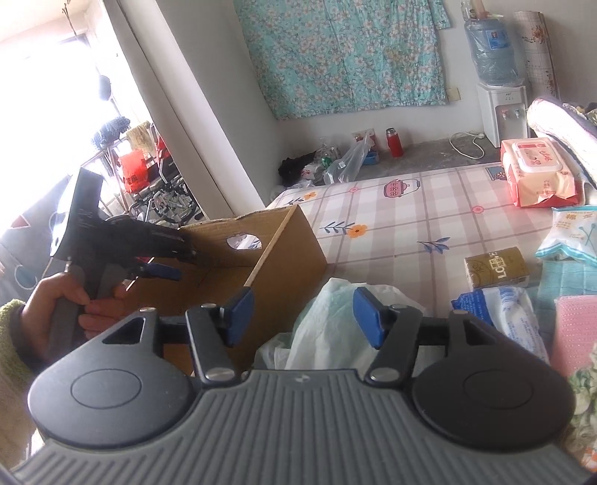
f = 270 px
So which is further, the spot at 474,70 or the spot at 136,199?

spot at 136,199

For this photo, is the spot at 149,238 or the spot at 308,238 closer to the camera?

spot at 149,238

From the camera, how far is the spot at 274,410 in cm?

4.6

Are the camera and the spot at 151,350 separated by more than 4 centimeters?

yes

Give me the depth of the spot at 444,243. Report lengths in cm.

37.6

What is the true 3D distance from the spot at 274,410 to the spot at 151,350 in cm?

3.7

